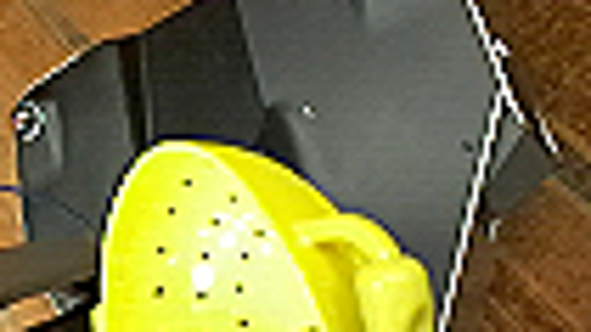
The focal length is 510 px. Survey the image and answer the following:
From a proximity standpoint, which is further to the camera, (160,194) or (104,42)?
(104,42)

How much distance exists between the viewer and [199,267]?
199 mm

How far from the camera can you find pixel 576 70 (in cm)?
65.4

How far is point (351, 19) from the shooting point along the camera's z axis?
48.0 centimetres

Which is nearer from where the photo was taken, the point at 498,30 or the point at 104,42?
the point at 498,30

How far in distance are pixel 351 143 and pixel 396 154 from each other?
4.5cm

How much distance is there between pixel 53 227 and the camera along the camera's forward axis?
0.67m

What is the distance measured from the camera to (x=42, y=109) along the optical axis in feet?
2.23

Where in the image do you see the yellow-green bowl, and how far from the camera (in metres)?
(239, 289), 0.193 metres

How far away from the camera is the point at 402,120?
0.45 m

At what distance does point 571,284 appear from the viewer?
2.206 ft

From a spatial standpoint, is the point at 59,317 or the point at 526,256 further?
the point at 526,256

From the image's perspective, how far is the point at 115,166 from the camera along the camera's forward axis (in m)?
0.62

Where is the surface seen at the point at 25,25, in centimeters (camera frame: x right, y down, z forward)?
(-60.7, -31.7, 111.0)

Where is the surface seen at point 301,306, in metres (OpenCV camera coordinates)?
(0.002, 0.049, 0.182)

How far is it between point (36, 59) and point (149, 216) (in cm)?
106.3

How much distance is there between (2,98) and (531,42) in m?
1.10

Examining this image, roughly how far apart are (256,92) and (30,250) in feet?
0.86
